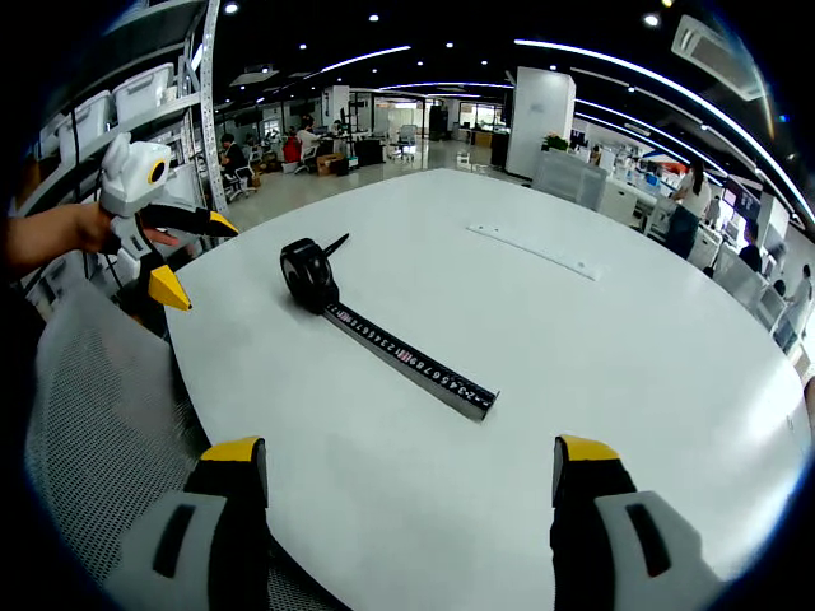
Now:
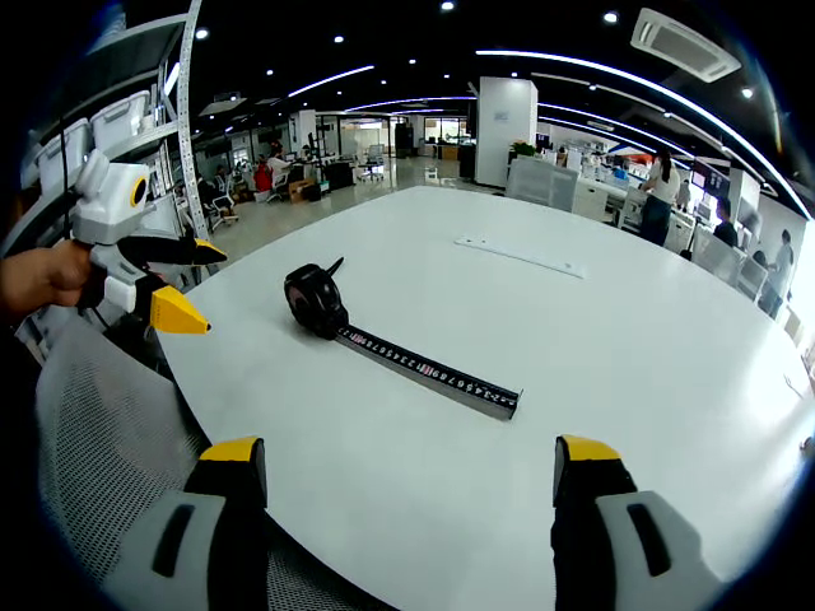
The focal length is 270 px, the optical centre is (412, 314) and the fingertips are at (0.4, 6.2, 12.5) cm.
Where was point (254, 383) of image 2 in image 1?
[242, 356]
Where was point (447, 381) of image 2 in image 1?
[423, 370]
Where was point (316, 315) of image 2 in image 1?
[306, 288]
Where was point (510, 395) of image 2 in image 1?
[485, 395]
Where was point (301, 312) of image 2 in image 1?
[293, 285]
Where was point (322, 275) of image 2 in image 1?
[315, 250]
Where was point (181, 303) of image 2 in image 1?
[171, 284]
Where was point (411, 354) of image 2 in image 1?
[392, 338]
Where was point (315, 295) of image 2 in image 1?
[305, 270]
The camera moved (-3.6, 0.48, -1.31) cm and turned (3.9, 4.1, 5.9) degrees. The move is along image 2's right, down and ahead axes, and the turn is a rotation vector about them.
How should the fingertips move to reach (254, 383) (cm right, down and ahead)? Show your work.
Match in image 1: (242, 356)
Lens distortion: too large to triangulate
Depth ~ 27.6 cm
Right of the camera ~ -18.9 cm
Down from the camera ~ 8.3 cm
Offset = (right, down, depth) - fingertips = (-18.9, 8.3, 27.6) - (0.4, 6.2, 12.5) = (-19.3, 2.1, 15.1) cm
Between the fingers? no
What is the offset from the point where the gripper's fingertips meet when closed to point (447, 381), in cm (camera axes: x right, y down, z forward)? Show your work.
Match in image 1: (423, 370)
Lens distortion: small
Without the rotation = (423, 370) rotated by (-3.9, -4.1, -5.9) degrees = (410, 389)
Disparity in x = 410 - 447 = -37 px
Pixels from centre = 410 - 412 = -2 px
Depth = (focal length * move right - pixels from centre * move ahead) / disparity = (270 * (-3.6) - (-2) * (-1.31)) / (-37) = (-972 - 2.62) / (-37) = -974.62 / (-37) = 26.3 cm
Right of the camera ~ 3.6 cm
Down from the camera ~ 6.7 cm
Offset = (right, down, depth) - fingertips = (3.6, 6.7, 26.3) - (0.4, 6.2, 12.5) = (3.2, 0.5, 13.8) cm
Between the fingers? no
